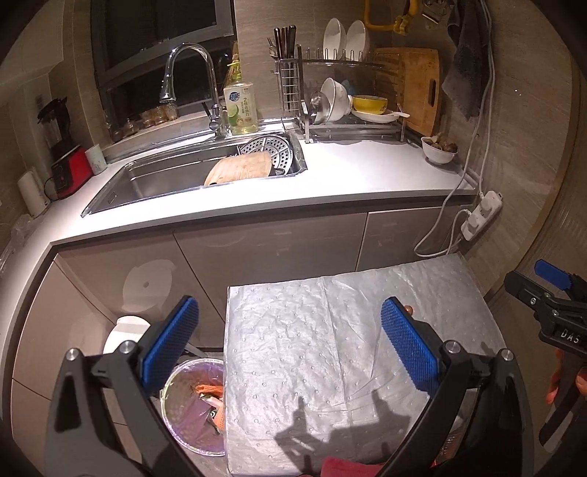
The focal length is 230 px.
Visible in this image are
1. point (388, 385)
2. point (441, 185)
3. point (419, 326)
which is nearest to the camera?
point (419, 326)

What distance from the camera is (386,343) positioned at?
35.4 centimetres

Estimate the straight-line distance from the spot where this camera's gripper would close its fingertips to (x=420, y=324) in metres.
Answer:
0.076

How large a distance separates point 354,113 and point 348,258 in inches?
18.84

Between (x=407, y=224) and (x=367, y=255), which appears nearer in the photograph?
(x=407, y=224)

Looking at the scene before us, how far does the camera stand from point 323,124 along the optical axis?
63.5 cm

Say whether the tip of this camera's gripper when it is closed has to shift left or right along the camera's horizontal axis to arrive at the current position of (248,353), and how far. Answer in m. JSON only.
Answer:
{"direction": "left", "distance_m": 0.074}

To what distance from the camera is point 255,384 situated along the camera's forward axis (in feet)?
1.053

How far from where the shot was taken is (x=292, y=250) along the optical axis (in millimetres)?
541

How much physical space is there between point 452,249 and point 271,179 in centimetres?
59.2

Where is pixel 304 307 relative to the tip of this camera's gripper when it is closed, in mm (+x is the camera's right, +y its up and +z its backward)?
(30, -101, -300)

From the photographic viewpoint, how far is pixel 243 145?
803 millimetres

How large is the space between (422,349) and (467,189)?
591 millimetres

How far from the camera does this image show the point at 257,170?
22.77 inches

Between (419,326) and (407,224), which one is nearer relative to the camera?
(419,326)

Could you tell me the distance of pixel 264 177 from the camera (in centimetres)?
50.9

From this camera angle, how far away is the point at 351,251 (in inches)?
22.17

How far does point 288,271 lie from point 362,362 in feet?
1.036

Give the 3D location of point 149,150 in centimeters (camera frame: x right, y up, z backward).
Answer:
(-64.0, 40.4, -83.8)

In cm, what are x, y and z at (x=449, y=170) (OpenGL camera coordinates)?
(47.2, 20.1, -52.2)

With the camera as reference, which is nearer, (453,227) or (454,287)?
(454,287)

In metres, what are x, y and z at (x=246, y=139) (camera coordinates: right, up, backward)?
(-0.165, 0.381, -0.801)

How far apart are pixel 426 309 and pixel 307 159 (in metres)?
0.468

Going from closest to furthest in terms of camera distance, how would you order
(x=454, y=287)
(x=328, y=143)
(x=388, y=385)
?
(x=388, y=385) → (x=454, y=287) → (x=328, y=143)

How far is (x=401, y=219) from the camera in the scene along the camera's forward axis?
1.639 ft

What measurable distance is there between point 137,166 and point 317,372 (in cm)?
100.6

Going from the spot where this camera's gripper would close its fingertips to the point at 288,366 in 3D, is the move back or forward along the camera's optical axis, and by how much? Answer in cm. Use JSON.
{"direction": "forward", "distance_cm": 21.3}
